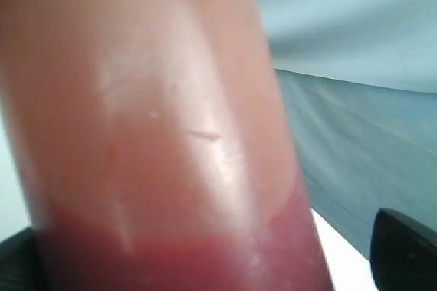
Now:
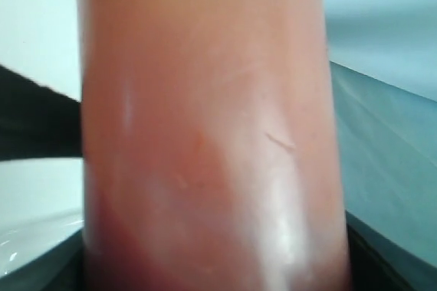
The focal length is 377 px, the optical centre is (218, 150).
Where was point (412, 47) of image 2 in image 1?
[378, 45]
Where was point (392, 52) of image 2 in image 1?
[361, 54]
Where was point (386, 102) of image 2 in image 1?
[368, 102]
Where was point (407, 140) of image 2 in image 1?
[397, 134]
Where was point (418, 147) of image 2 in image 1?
[410, 138]
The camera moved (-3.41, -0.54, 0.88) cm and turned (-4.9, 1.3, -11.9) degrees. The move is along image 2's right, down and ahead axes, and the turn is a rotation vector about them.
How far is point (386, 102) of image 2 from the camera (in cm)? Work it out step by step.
Same point in image 1: (368, 102)
Lens distortion: small
Without the rotation = (368, 102) rotated by (4.9, -1.3, 11.9) degrees = (370, 101)
Shift in x = 370 − 386 = -16 px
Pixels from centre = 370 − 218 = 152 px
Depth = (focal length × move right − pixels from centre × move ahead) ÷ shift = (377 × (-3.41) − 152 × 0.88) ÷ (-16) = (-1285.57 − 133.76) ÷ (-16) = -1419.33 ÷ (-16) = 88.7 cm
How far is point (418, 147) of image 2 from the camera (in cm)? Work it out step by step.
Same point in image 1: (410, 138)
Lens distortion: small
Without the rotation = (410, 138) rotated by (4.9, -1.3, 11.9) degrees = (401, 145)
Shift in x = 401 − 418 = -17 px
Pixels from centre = 401 − 218 = 183 px
Depth = (focal length × move right − pixels from centre × move ahead) ÷ shift = (377 × (-3.41) − 183 × 0.88) ÷ (-17) = (-1285.57 − 161.04) ÷ (-17) = -1446.61 ÷ (-17) = 85.1 cm
